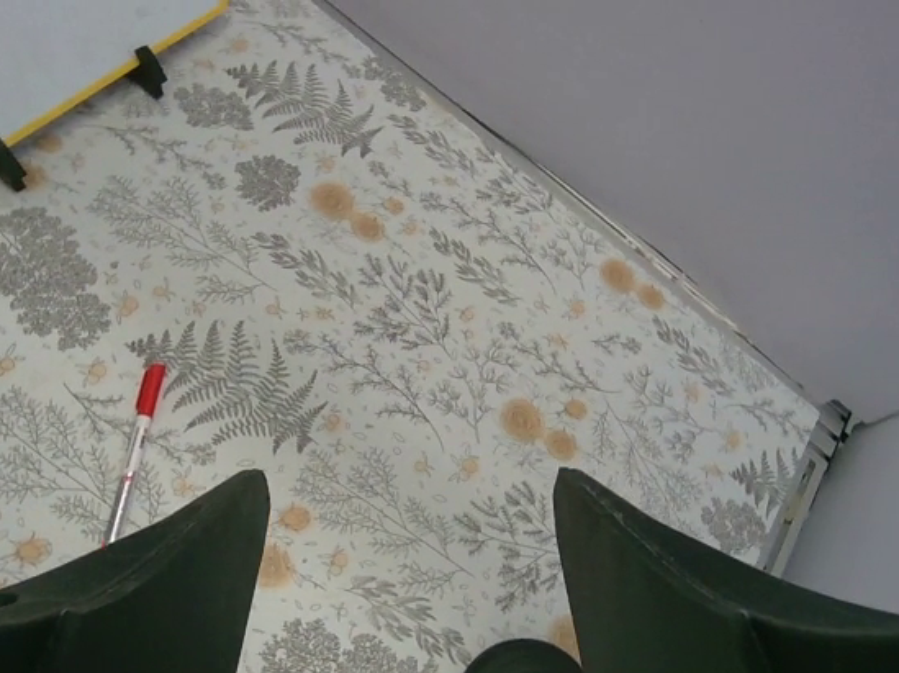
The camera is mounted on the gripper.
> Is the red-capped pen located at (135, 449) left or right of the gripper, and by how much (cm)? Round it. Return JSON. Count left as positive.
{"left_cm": 20}
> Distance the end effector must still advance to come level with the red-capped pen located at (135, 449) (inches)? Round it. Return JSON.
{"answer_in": 7}
